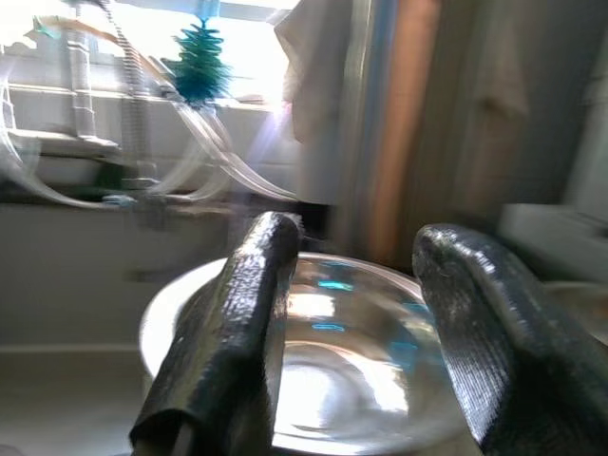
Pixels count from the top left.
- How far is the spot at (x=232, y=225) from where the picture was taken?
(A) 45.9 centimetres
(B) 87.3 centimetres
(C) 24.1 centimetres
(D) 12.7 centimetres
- (A)
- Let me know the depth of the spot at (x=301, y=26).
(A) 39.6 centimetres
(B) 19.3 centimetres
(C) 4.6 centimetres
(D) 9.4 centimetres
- (A)
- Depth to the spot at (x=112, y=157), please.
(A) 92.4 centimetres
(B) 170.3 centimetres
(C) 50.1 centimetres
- (C)
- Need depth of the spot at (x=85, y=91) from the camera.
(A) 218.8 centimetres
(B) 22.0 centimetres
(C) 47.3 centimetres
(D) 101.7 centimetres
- (C)
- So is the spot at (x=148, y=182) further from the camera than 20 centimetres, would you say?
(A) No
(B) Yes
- (B)
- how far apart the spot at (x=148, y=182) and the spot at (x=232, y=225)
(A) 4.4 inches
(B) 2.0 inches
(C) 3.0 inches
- (A)
